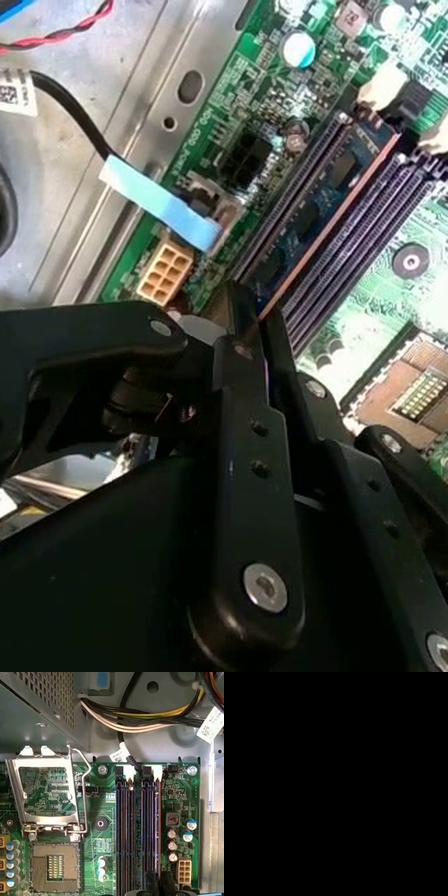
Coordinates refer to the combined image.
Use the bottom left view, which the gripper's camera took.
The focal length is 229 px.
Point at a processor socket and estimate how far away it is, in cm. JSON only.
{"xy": [57, 866], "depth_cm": 18.7}
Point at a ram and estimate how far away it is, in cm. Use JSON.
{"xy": [158, 829], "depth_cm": 17.1}
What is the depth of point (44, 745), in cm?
15.8
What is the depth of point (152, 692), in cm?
19.1
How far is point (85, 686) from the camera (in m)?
0.18
